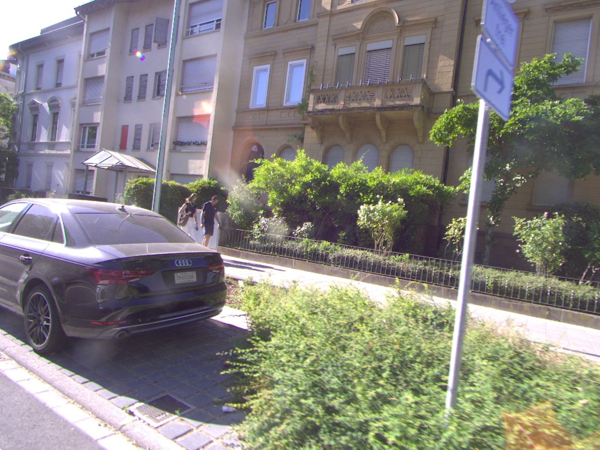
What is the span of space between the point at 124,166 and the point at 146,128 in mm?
3781

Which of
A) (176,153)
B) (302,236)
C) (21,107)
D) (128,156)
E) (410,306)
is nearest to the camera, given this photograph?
(410,306)

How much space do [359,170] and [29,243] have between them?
31.5 ft

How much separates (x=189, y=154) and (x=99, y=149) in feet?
26.1

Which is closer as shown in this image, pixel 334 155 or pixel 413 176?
pixel 413 176

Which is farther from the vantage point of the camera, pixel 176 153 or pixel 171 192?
pixel 176 153

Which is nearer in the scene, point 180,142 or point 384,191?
point 384,191

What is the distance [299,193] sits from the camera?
1301cm

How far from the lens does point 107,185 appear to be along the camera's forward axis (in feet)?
77.2

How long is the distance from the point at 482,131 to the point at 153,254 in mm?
3067

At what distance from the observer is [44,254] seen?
376 centimetres

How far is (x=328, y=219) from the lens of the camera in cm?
1261

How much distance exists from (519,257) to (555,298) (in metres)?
4.48

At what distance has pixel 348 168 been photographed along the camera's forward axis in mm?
12361

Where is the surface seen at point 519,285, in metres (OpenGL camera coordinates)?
(4.62, -1.21, -7.49)

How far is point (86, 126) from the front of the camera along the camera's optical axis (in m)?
24.6

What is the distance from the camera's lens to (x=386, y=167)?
43.6 ft

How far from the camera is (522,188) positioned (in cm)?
1118

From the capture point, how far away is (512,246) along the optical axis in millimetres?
11196

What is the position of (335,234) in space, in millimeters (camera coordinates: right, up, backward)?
(1258, -306, -12781)

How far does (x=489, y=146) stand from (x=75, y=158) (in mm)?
27523

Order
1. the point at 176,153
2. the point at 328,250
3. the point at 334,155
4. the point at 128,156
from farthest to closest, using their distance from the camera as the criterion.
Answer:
the point at 128,156
the point at 176,153
the point at 334,155
the point at 328,250

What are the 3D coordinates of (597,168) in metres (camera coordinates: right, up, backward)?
(7.44, 1.35, -8.89)
